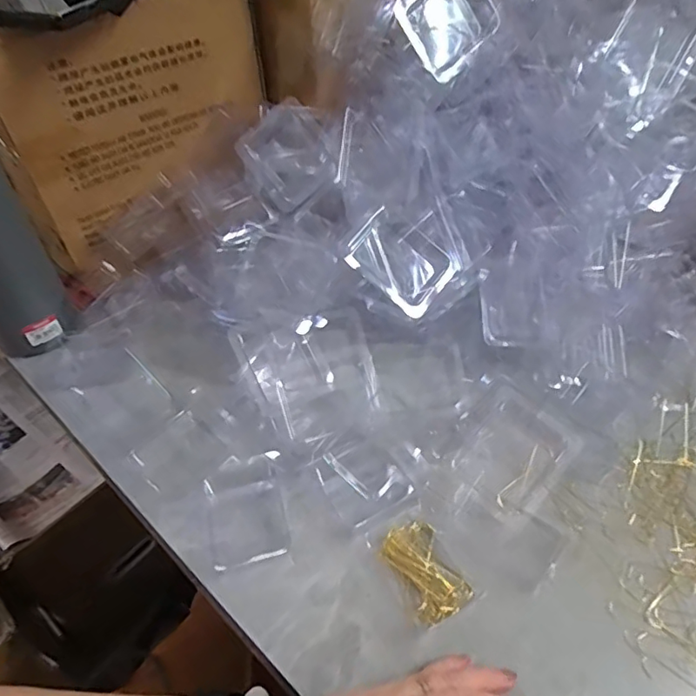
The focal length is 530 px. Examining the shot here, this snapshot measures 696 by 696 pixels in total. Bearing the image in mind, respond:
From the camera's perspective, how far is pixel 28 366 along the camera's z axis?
552 mm

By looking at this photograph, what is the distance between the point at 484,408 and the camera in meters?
0.478

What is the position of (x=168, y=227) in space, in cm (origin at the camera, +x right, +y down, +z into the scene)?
(-20.7, -13.9, 60.5)

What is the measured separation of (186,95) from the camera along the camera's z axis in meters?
0.580

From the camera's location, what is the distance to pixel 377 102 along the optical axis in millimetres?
544

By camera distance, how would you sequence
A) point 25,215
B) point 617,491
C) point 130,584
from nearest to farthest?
1. point 617,491
2. point 25,215
3. point 130,584

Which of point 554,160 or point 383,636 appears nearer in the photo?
point 383,636

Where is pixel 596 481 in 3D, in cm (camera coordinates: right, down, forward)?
(20.3, 10.9, 43.1)

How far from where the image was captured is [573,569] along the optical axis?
0.383 metres

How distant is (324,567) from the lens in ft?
1.272

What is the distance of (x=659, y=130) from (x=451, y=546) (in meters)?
0.466

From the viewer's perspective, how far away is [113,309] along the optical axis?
54.7 centimetres

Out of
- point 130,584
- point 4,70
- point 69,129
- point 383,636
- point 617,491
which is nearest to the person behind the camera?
point 383,636

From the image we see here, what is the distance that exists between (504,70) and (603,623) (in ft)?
1.577

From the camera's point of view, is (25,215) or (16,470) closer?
(25,215)

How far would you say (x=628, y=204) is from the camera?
543 mm

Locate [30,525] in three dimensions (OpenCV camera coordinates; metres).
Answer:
(-0.476, 0.266, 0.787)

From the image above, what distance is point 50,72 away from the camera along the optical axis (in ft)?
1.603

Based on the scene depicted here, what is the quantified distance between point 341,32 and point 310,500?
467 mm

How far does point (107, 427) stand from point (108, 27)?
0.371 metres

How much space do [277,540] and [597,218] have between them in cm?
41.3

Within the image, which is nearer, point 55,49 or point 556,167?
point 55,49

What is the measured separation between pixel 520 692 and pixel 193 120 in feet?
2.028
